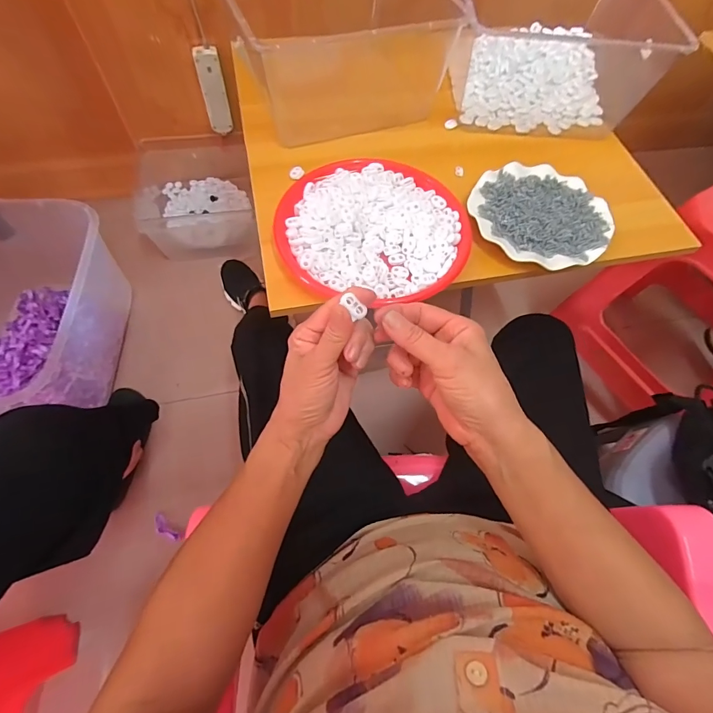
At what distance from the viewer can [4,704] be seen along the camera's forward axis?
1.848 ft

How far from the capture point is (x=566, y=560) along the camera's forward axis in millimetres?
301

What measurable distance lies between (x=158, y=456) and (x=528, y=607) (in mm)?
827

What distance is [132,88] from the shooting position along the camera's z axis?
0.91 m

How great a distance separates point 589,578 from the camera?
0.978 ft

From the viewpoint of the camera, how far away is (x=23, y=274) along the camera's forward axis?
41.07 inches

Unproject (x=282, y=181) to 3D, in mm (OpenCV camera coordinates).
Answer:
(-103, -244, 550)

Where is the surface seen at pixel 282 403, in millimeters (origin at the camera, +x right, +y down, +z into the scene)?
(-59, 37, 322)

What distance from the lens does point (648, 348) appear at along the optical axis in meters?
1.01

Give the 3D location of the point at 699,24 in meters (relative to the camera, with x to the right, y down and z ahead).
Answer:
(0.896, -0.868, 1.010)

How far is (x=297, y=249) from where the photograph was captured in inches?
19.08

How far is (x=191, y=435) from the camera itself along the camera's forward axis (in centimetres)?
96.5

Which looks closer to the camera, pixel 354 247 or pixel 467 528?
pixel 467 528

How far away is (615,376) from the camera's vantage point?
0.85 m

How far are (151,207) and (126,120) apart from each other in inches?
8.05

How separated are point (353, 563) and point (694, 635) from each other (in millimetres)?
254

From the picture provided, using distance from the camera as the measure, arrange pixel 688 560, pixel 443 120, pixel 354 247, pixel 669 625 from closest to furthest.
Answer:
pixel 669 625
pixel 688 560
pixel 354 247
pixel 443 120

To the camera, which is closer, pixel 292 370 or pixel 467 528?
pixel 292 370

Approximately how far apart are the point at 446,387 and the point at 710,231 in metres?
0.64

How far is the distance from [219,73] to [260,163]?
0.52 meters

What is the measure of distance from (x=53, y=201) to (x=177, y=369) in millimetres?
431

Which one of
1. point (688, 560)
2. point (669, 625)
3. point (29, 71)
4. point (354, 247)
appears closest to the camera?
point (669, 625)

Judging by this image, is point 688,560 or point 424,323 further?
point 688,560
